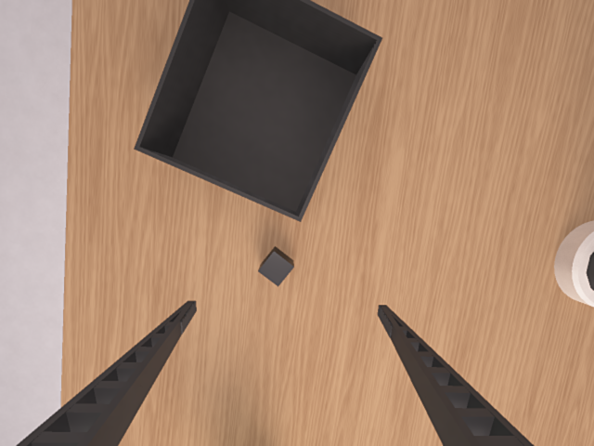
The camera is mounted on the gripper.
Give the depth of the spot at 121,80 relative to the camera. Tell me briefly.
The spot at 121,80 sits about 235 mm away.
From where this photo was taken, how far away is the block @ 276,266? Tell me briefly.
Close to 236 mm.
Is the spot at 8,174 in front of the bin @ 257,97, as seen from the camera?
No
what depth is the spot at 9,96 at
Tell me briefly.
That's 1036 mm.
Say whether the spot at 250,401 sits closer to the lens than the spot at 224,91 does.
No
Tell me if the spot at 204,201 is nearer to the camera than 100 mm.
No
